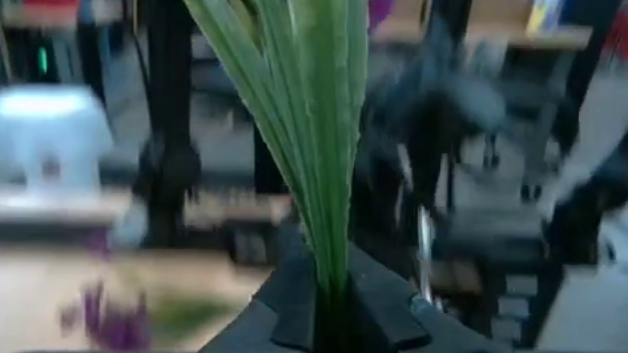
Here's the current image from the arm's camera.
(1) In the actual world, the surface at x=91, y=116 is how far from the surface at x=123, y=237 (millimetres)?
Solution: 1811 millimetres
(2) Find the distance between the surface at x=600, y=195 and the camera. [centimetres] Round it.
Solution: 58 centimetres
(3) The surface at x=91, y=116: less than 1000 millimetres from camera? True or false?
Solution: false
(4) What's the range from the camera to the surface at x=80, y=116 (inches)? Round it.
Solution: 83 inches
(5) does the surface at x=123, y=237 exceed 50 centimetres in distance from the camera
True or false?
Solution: true
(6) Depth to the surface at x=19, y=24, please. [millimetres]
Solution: 3680 millimetres
